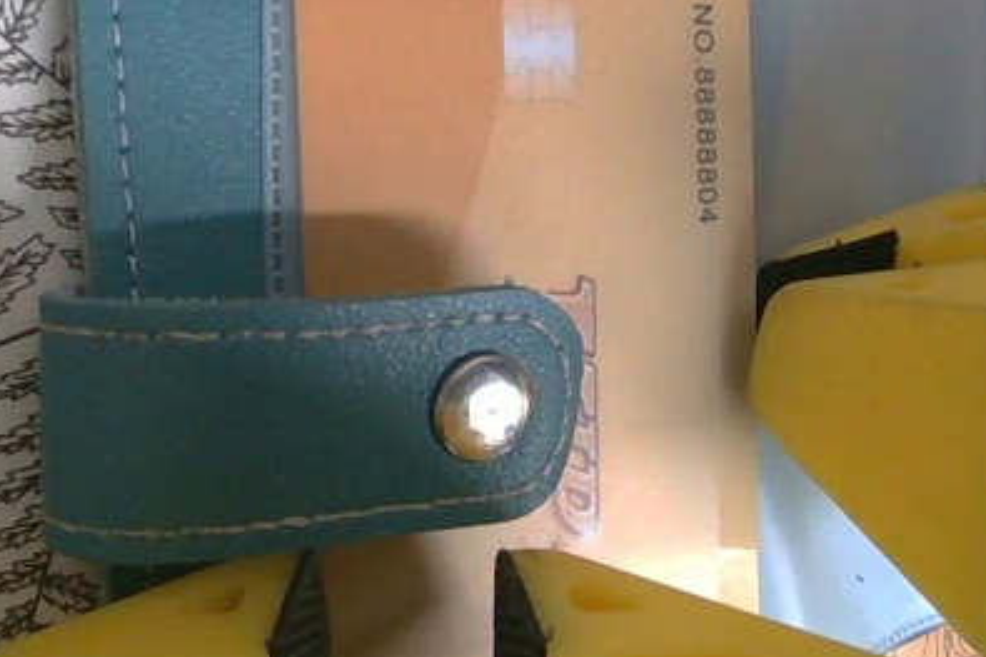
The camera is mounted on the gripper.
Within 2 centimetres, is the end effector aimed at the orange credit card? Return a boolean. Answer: False
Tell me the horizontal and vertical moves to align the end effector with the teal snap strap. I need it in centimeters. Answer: I'd say 1.2 centimetres left and 2.5 centimetres up.
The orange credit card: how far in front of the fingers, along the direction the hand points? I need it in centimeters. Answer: That'd be 2.5 centimetres.
